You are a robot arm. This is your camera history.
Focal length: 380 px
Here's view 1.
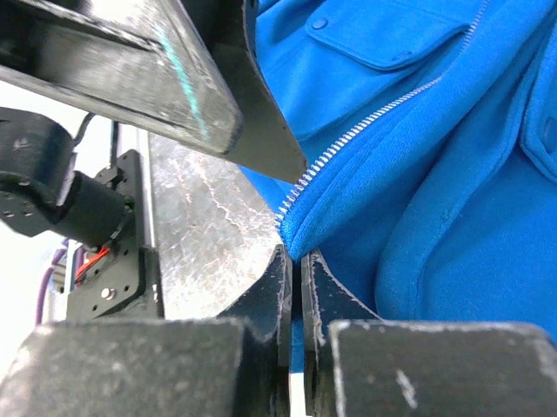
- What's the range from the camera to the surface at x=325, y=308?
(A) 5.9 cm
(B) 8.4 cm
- (B)
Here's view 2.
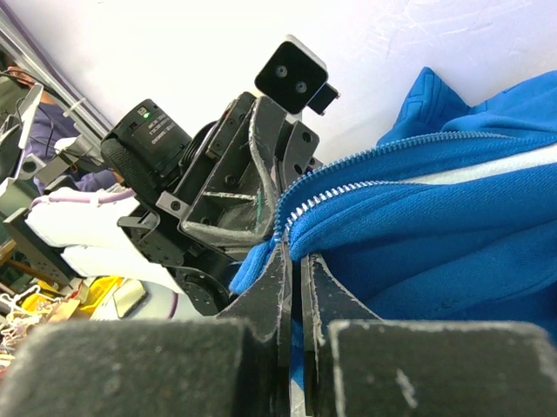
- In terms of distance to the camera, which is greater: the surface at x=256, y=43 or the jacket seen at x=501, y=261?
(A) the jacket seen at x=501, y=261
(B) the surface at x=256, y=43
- (B)
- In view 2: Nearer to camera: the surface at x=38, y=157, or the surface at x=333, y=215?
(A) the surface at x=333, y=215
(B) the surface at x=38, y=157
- (A)
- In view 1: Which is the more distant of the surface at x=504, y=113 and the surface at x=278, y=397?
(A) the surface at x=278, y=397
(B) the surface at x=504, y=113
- (B)
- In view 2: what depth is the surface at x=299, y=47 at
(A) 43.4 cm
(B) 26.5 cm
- (B)
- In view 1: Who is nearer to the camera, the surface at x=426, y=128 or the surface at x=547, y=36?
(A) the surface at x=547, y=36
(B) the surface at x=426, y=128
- (B)
